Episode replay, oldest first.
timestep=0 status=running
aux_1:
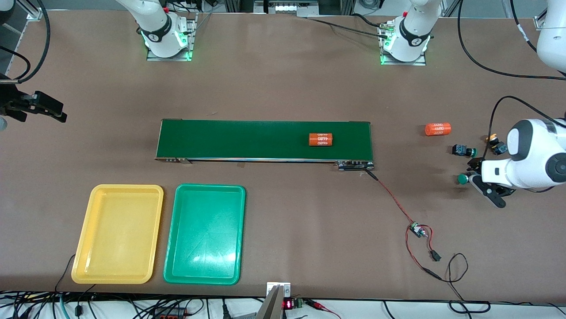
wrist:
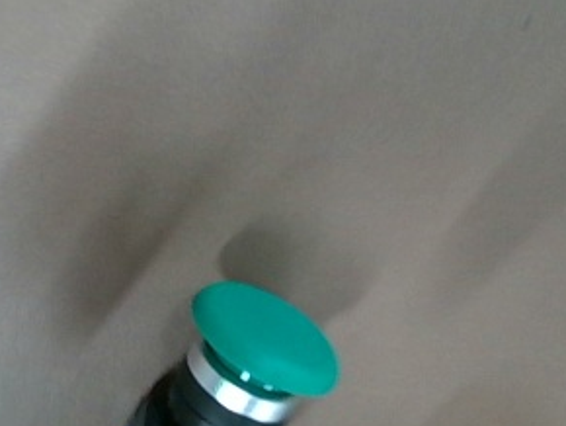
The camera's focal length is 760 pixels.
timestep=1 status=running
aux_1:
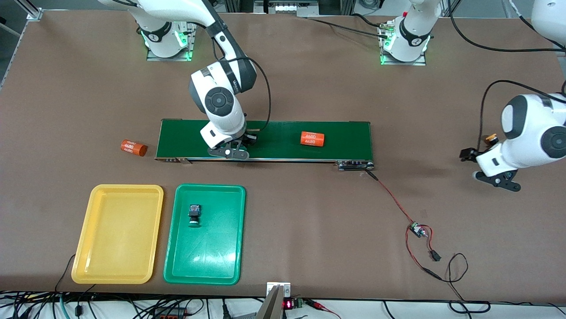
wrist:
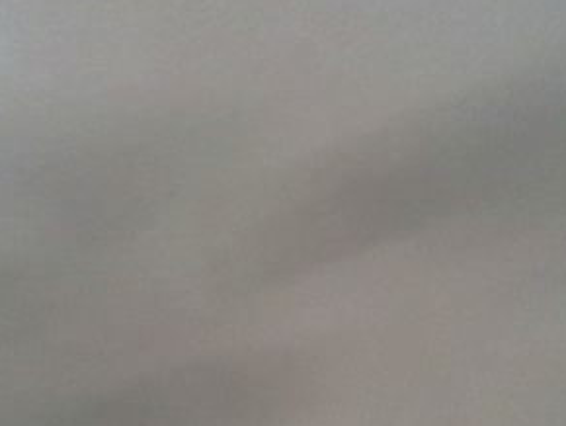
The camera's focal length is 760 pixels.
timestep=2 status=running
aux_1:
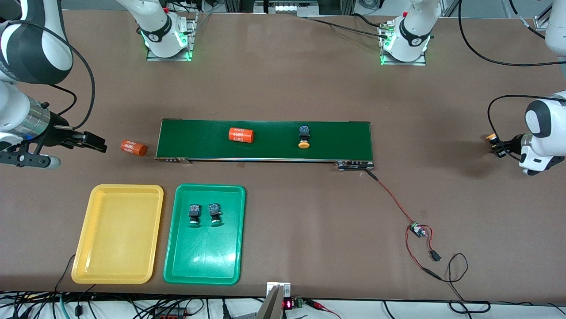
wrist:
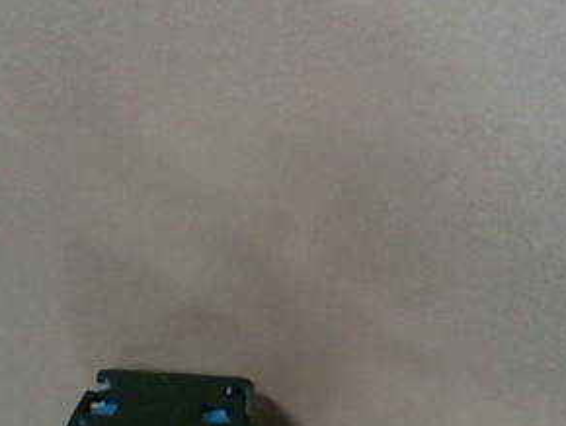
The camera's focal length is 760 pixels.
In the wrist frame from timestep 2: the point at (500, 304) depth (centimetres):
14.0
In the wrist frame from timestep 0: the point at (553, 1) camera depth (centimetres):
18.8
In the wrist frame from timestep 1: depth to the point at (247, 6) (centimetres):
22.7
